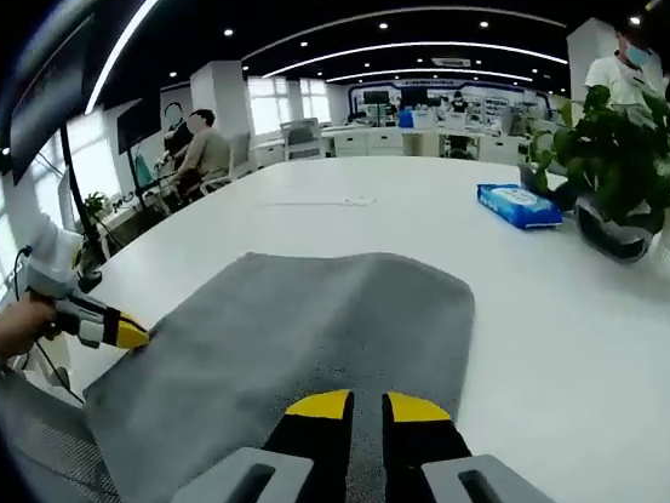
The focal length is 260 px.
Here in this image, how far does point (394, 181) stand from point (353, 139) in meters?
2.15

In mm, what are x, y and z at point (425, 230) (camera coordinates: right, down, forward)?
(140, -33, 379)

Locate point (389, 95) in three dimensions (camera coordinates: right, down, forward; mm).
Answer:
(1058, -3364, 4633)

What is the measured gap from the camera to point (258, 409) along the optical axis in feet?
0.54

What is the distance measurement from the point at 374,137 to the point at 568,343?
266.1 centimetres

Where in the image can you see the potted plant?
(619, 169)

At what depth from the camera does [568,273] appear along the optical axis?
0.23m

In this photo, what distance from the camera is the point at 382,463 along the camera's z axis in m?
0.12

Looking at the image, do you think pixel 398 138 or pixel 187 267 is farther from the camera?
pixel 398 138

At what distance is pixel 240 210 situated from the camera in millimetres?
639

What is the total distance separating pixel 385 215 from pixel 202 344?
0.36m

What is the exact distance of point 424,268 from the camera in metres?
0.26

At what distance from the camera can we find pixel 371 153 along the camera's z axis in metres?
2.56

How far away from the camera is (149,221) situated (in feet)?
5.20

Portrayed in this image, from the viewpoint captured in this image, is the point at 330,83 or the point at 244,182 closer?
the point at 244,182

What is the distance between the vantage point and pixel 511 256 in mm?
286

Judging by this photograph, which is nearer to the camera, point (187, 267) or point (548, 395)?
point (548, 395)

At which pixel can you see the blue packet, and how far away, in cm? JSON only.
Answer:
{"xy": [519, 203], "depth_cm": 36.0}

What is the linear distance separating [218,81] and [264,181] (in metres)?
3.30
